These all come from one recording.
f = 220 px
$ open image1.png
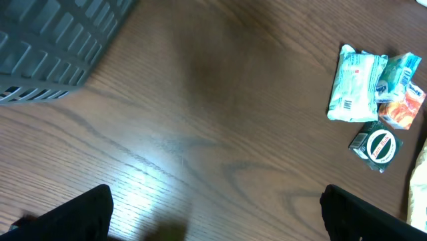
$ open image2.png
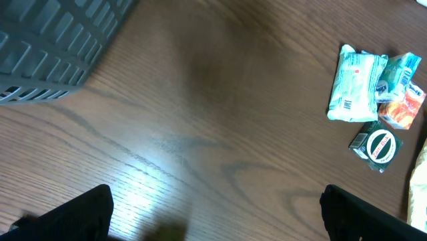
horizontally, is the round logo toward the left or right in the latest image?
right
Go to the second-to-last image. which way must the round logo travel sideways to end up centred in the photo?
left
